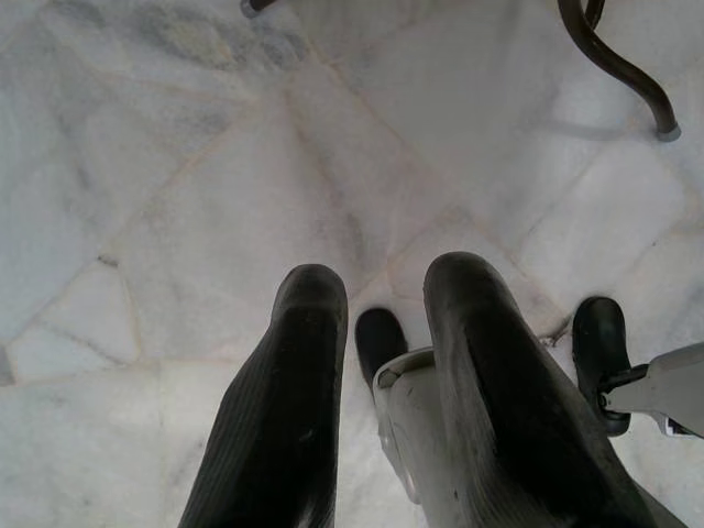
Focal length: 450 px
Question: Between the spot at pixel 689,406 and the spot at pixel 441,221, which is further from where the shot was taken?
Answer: The spot at pixel 441,221

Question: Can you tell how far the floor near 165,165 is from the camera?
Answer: Roughly 66.5 cm

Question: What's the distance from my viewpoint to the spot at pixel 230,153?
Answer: Roughly 66.2 cm

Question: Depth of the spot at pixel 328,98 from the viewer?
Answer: Roughly 66.0 cm

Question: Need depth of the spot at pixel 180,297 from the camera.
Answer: Roughly 65.4 cm

